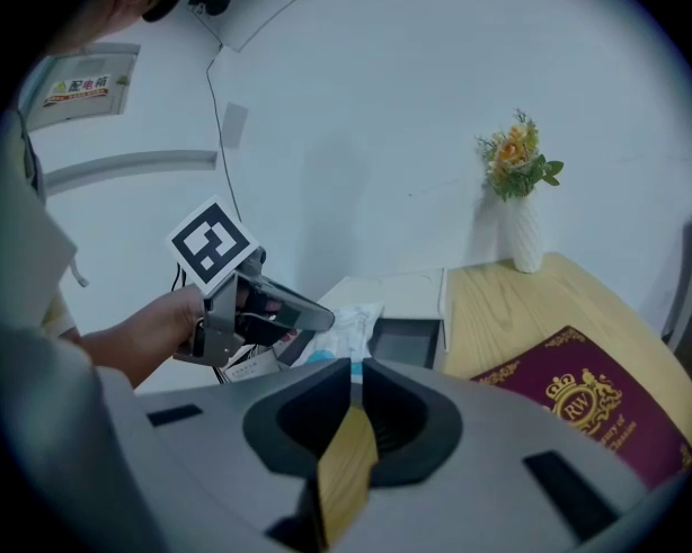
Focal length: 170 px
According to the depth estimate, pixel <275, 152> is 529 millimeters from the camera.
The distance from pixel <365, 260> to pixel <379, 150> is 331 millimeters.
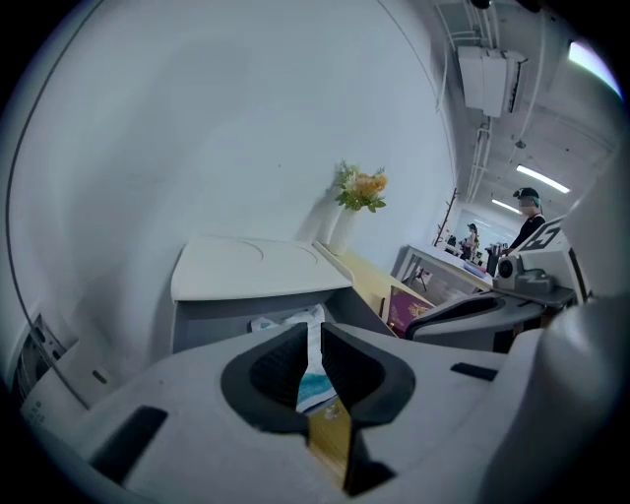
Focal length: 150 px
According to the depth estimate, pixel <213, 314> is 152 millimeters from the camera.
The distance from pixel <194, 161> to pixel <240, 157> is 106 millimeters.
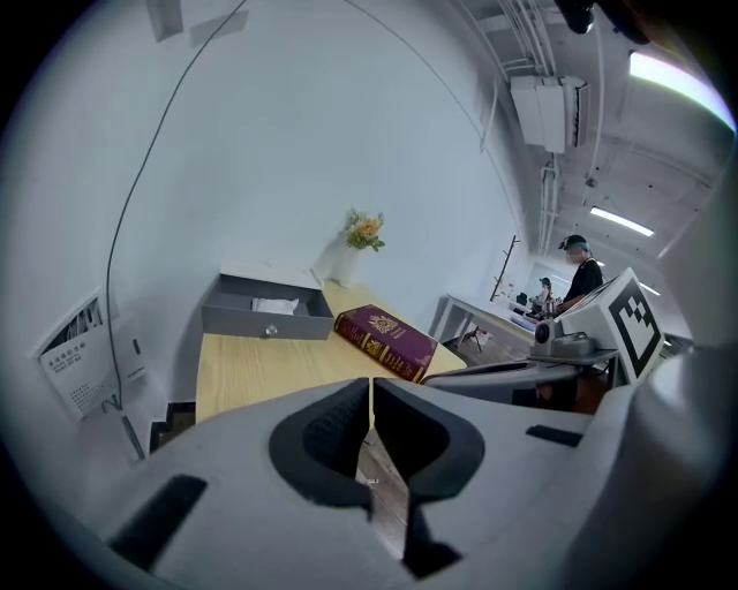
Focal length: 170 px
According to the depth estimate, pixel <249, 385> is 196 millimeters from the camera.
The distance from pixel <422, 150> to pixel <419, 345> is 997 millimeters.
